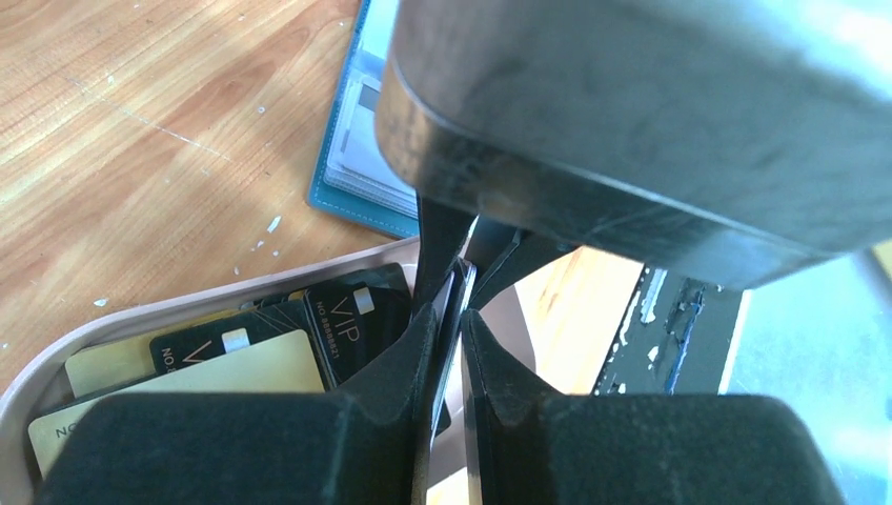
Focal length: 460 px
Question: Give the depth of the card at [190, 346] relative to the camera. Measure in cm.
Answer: Close to 16.0 centimeters.

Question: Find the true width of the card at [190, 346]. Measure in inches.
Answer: I'd put it at 0.5 inches.

